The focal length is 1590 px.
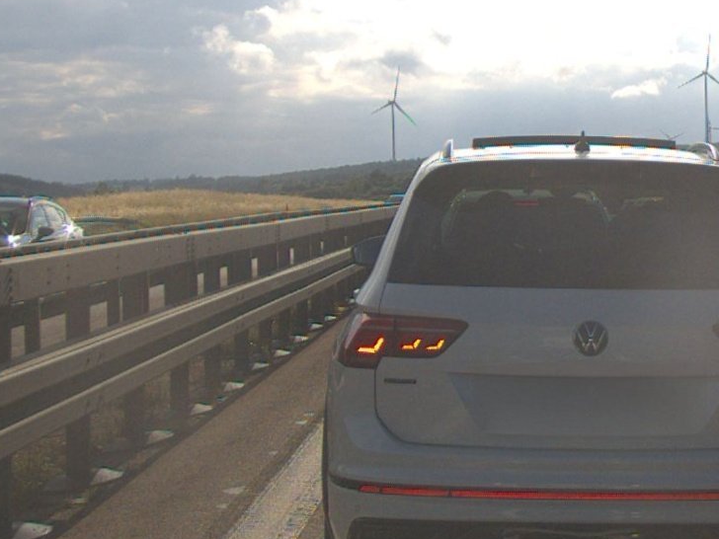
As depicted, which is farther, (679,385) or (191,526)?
(191,526)

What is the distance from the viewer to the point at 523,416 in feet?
16.4

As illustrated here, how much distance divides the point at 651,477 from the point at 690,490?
23 centimetres

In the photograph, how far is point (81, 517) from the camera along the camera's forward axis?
802cm

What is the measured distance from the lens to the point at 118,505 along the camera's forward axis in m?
8.22

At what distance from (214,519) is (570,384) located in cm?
286

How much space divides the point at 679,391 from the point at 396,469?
38.3 inches

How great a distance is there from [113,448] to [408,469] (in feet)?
17.0

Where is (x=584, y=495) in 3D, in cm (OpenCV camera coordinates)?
(71, 68, 502)

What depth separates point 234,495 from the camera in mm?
8062

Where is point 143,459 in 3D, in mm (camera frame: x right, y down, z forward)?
(-1282, 1083, 9886)

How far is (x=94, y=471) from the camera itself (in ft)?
30.1

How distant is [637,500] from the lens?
16.0ft

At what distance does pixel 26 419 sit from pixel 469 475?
234 centimetres

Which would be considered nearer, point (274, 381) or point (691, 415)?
point (691, 415)

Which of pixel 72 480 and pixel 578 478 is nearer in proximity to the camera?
pixel 578 478

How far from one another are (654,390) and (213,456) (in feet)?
15.4

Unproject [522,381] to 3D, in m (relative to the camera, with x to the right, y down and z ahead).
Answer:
(0.52, 0.34, 5.11)

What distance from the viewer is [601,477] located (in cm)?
519

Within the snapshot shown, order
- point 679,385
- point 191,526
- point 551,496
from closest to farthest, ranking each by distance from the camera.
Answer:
point 551,496
point 679,385
point 191,526

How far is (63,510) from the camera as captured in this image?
844cm

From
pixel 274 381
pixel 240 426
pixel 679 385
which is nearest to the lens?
pixel 679 385

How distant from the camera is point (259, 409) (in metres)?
11.2
